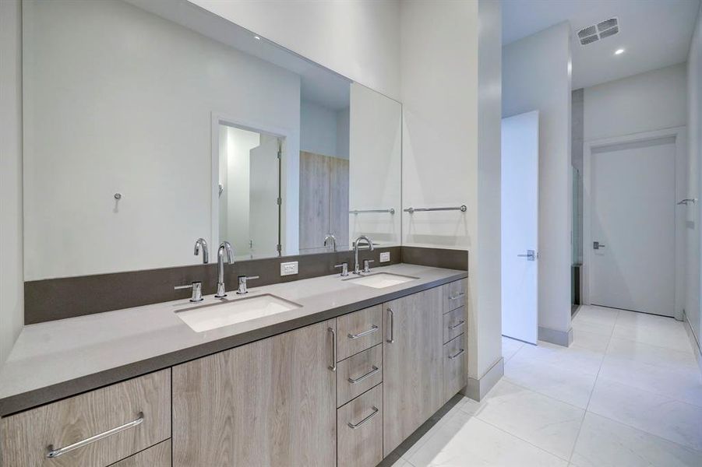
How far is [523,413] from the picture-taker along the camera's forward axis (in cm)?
191

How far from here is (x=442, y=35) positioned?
2203 mm

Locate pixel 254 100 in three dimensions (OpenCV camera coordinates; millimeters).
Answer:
(-515, -712, 1626)

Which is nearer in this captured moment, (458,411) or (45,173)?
(45,173)

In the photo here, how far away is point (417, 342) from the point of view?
5.30ft

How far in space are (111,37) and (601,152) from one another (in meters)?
5.32

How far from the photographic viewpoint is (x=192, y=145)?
141 centimetres

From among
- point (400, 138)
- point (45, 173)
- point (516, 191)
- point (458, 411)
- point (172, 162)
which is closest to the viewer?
point (45, 173)

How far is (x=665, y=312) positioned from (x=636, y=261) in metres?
0.67

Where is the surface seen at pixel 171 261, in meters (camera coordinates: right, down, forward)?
(-0.78, 0.12, 1.33)

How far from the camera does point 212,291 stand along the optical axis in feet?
4.63

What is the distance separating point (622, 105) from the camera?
3977 millimetres

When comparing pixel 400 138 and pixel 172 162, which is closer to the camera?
pixel 172 162

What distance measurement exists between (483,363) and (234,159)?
2.08 m

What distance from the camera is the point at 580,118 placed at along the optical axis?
168 inches

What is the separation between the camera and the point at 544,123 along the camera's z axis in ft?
9.78

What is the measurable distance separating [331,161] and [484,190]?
1.08m

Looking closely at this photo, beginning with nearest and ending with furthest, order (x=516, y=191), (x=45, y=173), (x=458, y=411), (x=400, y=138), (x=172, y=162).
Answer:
1. (x=45, y=173)
2. (x=172, y=162)
3. (x=458, y=411)
4. (x=400, y=138)
5. (x=516, y=191)

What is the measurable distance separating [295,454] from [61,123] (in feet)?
4.70

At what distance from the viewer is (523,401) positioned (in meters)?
2.04

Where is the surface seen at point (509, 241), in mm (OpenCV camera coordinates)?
(1561, 81, 3010)

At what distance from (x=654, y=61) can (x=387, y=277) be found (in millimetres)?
4297

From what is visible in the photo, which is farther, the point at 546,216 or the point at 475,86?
the point at 546,216
